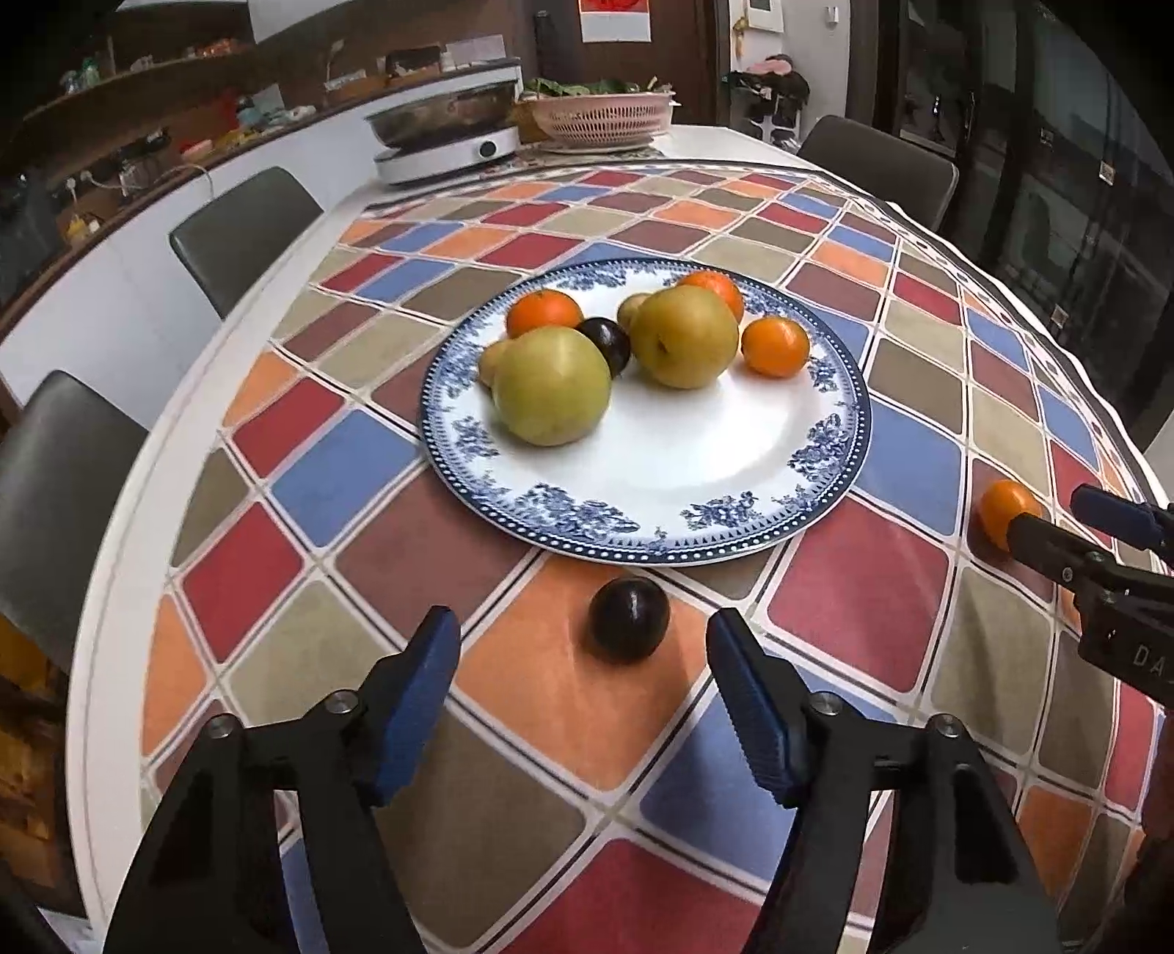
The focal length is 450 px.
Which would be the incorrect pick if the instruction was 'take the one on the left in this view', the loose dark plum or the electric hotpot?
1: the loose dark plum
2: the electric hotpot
1
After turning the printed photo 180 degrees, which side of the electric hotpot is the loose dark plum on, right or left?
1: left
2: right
1
